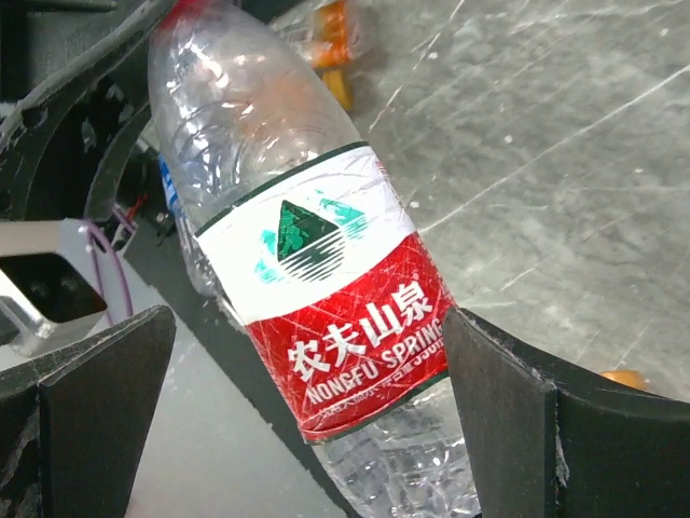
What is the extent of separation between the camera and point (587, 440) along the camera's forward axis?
0.225ft

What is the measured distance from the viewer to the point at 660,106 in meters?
0.35

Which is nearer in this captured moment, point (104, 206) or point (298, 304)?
point (298, 304)

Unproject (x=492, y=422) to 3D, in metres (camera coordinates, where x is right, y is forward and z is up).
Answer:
(0.033, 0.107, -0.037)

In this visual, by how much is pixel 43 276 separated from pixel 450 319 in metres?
0.18

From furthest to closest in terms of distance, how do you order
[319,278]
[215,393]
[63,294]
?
[215,393] > [63,294] > [319,278]

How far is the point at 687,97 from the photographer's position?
347 mm

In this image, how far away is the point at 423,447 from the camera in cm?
15.0

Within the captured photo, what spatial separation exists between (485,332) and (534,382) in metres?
0.03

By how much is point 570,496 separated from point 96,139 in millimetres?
212

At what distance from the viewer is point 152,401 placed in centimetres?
12.9

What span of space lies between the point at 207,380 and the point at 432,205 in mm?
297

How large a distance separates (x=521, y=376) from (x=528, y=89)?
367 millimetres

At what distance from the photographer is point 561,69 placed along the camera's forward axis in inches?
15.25

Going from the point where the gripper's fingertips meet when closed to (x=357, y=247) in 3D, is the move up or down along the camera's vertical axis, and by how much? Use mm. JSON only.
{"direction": "up", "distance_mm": 22}

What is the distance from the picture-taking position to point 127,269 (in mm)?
569

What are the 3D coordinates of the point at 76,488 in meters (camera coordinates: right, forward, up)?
(-0.054, 0.091, -0.046)

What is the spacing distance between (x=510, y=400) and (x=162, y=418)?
505mm

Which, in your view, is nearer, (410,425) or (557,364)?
(557,364)

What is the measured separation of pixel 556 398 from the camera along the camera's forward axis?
0.08m

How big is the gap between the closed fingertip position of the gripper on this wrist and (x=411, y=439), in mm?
51

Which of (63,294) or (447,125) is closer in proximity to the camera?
(63,294)

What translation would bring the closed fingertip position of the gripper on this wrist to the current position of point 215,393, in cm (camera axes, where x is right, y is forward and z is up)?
(-12.6, 33.9, -12.4)

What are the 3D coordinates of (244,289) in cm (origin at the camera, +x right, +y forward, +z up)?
(-3.3, 14.9, -1.0)

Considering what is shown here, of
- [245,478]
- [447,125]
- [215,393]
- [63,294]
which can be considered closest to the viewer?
[63,294]

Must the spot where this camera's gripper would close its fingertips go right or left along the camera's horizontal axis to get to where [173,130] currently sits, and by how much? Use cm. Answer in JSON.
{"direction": "left", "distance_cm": 4.9}

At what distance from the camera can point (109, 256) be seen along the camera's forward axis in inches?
23.07
